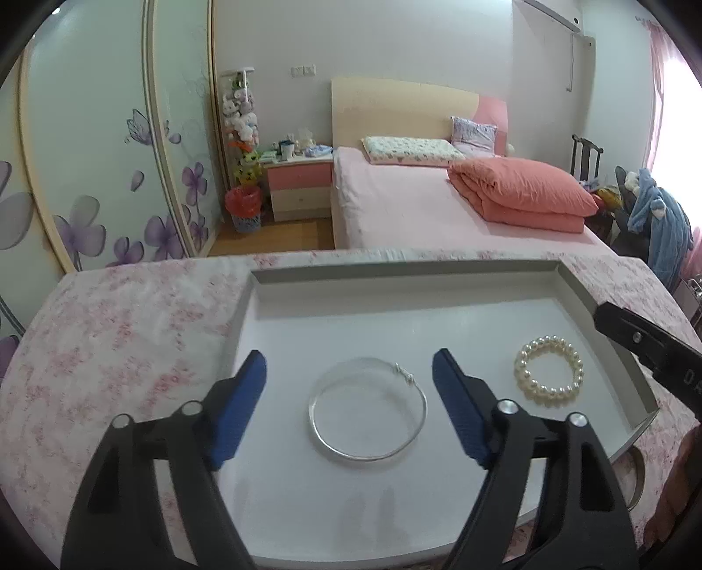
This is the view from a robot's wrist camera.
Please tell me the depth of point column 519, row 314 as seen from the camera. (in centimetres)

22.0 centimetres.

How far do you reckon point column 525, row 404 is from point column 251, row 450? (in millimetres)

188 millimetres.

